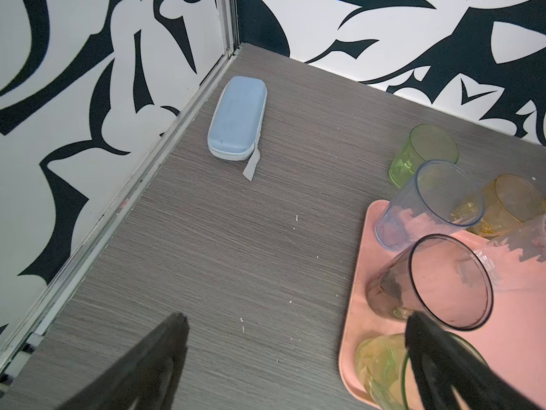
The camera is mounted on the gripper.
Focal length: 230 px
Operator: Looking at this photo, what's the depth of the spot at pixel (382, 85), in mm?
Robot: 549
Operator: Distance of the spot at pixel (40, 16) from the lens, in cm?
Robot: 25.9
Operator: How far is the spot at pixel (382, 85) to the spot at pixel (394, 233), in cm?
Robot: 41.4
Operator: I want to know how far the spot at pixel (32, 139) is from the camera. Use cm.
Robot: 29.5
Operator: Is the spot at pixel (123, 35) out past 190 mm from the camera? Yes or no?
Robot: yes
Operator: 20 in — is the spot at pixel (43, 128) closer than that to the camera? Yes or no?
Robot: yes
